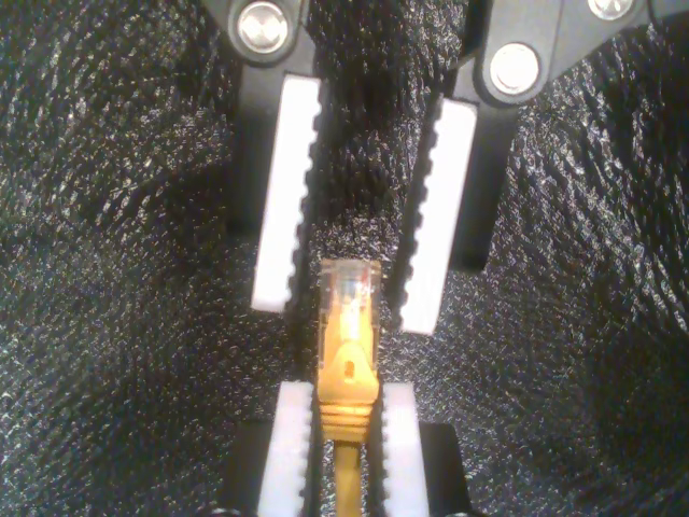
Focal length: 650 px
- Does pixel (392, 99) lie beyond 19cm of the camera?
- Yes
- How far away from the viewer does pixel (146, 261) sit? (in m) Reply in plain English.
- The camera sees pixel (146, 261) at a depth of 0.398m.
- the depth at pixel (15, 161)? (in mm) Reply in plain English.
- The camera sees pixel (15, 161) at a depth of 398mm.
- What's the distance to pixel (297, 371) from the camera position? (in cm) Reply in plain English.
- Seen from the camera, pixel (297, 371) lies at a depth of 40.2cm.
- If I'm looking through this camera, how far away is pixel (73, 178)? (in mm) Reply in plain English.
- The estimated depth of pixel (73, 178) from the camera is 399mm.
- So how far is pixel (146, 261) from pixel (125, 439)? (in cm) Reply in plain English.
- Going straight from pixel (146, 261) to pixel (125, 439) covers 10.5cm.
